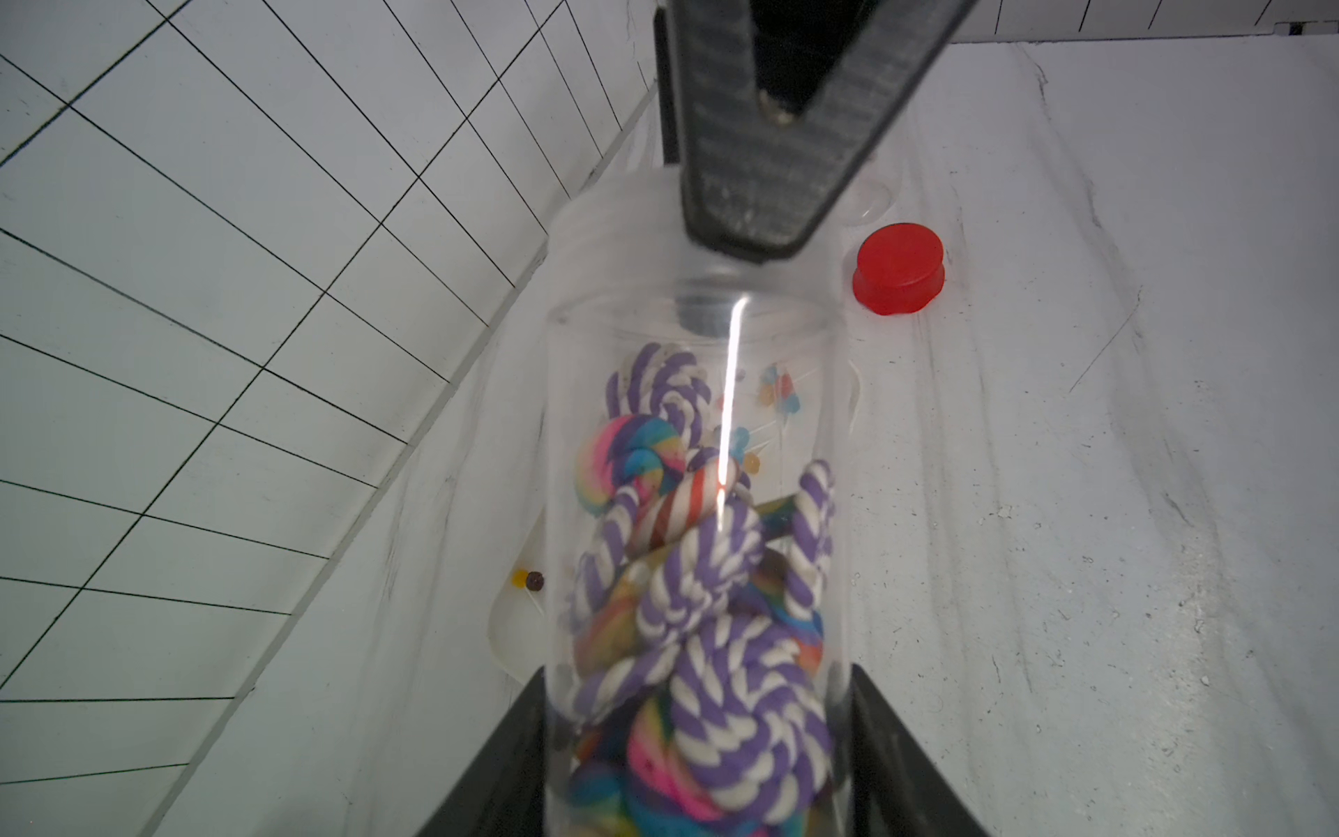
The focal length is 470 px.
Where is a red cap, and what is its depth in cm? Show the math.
Position in the image: (898, 268)
Opposite edges: (898, 223), (898, 314)
Size in pixels = 314 - 223 = 91 px
Physical size ≈ 6.9 cm
Distance from the camera = focal length × physical size / size in pixels = 470 × 6.9 / 91 = 35.6 cm
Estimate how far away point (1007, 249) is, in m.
0.379
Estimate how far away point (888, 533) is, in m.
0.318
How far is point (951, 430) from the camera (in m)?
0.334
